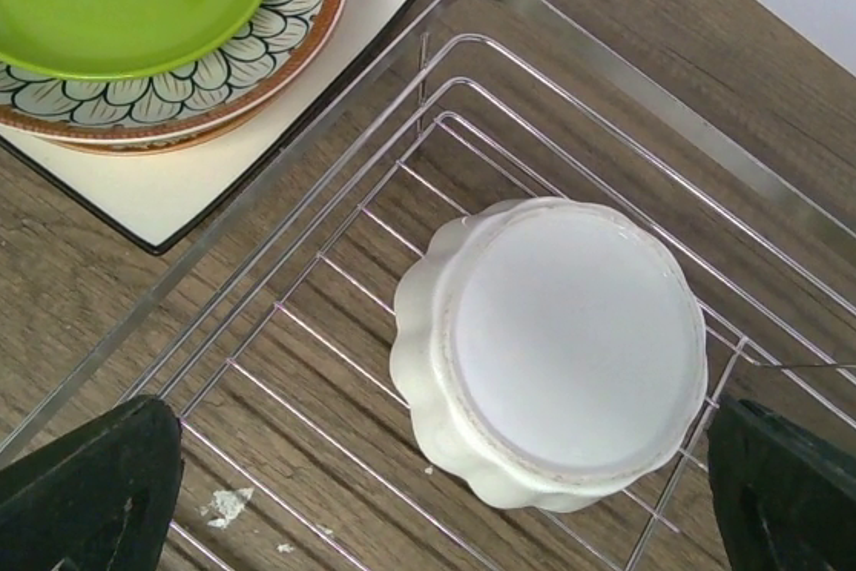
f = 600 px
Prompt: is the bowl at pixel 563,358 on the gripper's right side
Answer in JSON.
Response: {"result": true}

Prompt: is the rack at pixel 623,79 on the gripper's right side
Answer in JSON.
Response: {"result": true}

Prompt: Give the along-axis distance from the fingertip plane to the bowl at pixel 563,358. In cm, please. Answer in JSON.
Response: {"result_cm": 11.5}

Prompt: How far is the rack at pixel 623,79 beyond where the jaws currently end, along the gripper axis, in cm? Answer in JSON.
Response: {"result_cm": 16.8}

